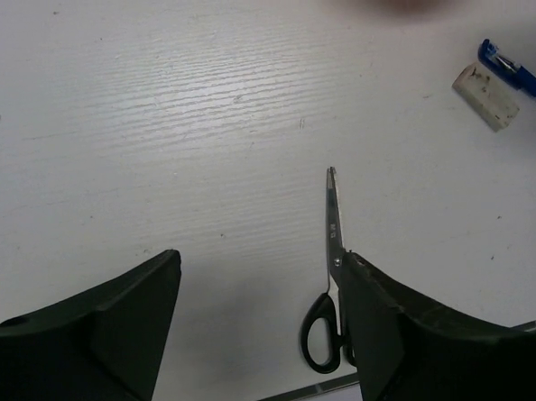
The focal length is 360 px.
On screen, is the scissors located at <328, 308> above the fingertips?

No.

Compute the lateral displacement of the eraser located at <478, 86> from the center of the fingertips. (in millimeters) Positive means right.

162

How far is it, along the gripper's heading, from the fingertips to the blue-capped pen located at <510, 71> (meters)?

0.186

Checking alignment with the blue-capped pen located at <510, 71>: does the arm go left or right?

right

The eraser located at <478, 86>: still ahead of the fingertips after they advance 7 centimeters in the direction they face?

Yes.

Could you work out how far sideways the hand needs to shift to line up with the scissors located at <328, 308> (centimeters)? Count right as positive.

4.8

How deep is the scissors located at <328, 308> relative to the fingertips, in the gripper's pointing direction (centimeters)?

3.8

